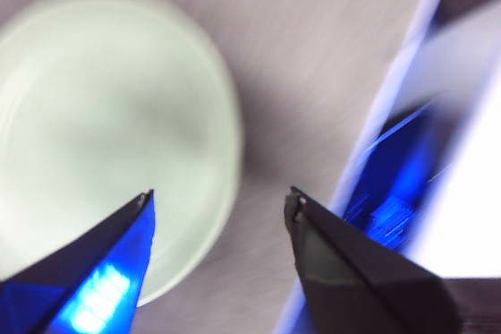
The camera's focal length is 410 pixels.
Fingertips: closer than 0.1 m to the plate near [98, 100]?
no
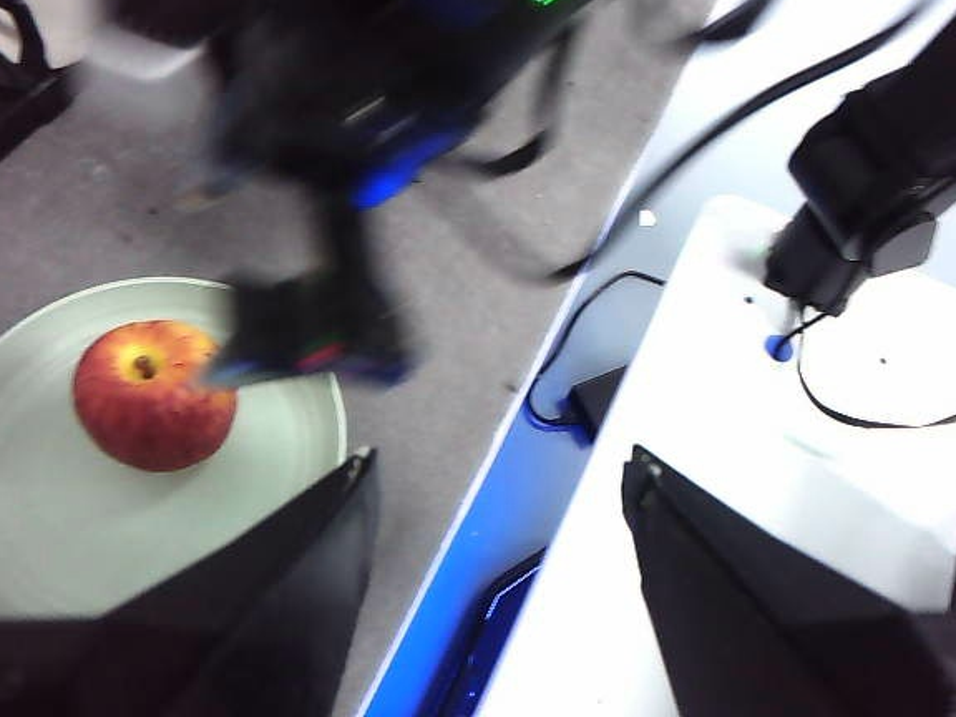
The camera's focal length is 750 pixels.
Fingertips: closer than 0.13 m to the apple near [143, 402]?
no
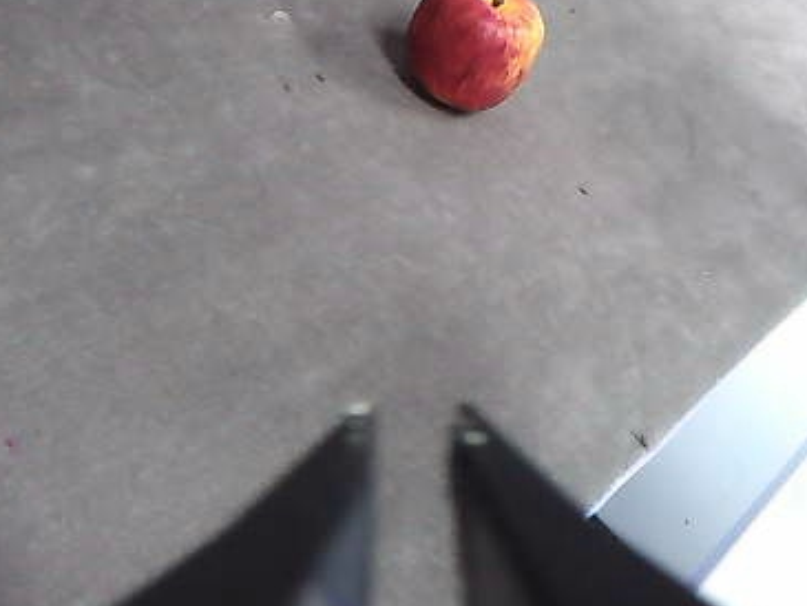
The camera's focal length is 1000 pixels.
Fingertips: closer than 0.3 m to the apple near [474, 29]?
no
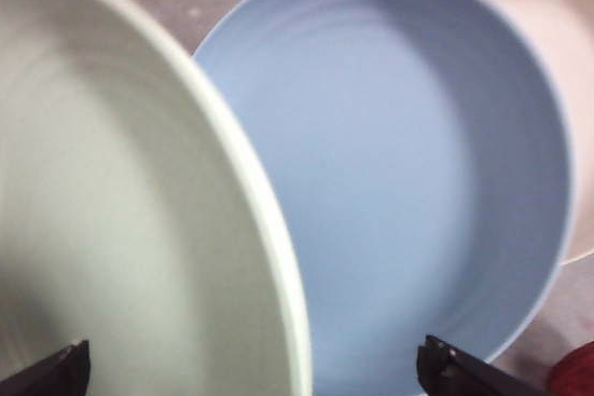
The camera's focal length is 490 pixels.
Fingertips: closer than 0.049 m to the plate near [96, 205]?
no
